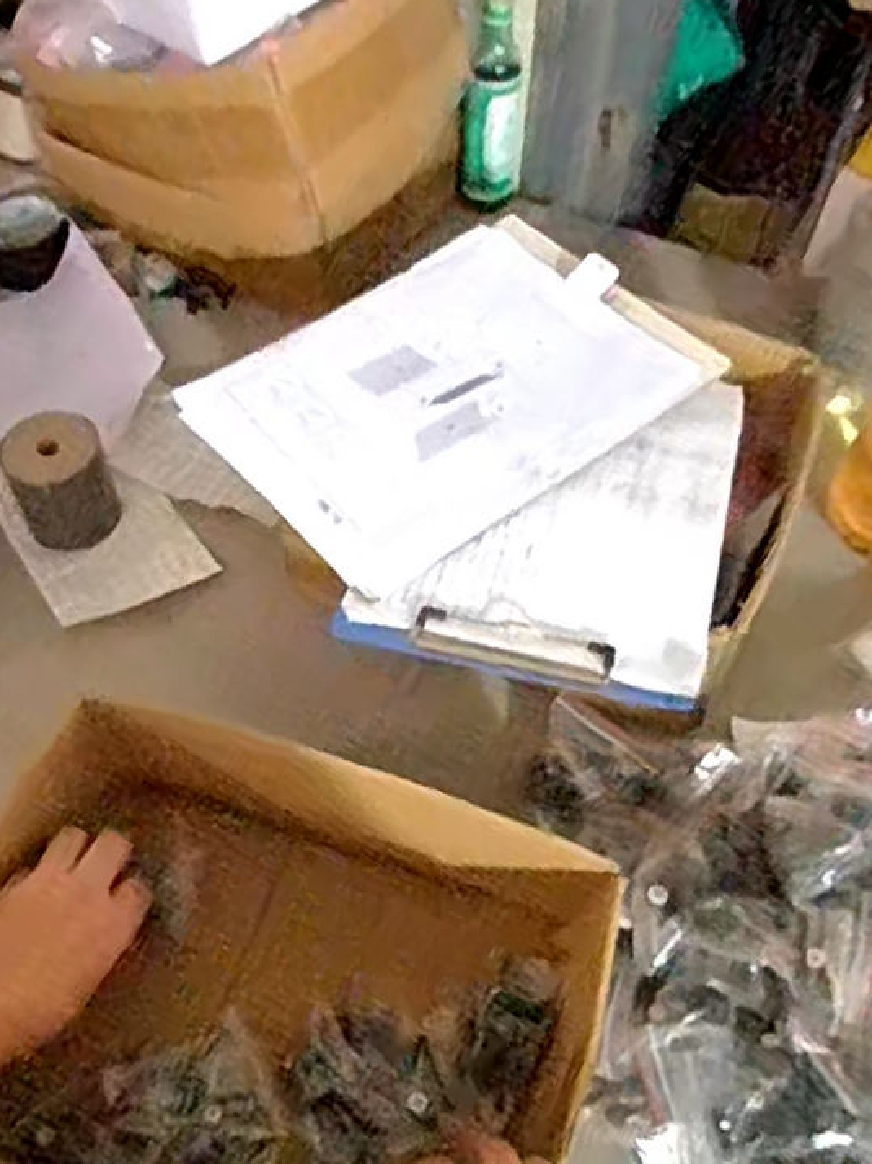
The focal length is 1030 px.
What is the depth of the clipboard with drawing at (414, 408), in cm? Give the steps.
Edges: (262, 499), (613, 267)
Actual size ≈ 29.2 cm
Size in the image = √((613 − 262)² + (499 − 267)²) = 421 px
Distance from the camera = focal length × actual size ÷ size in the image = 1030 × 29.2 ÷ 421 = 71.4 cm
